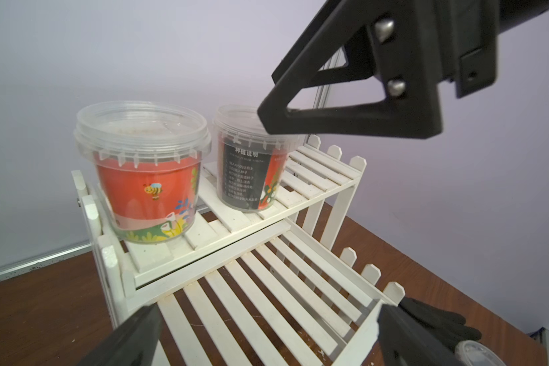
horizontal and vertical end effector correction for the lid at x=138, y=131	Left 0.062 m, up 0.059 m
fingertip plane to the lid at x=138, y=131	0.050 m
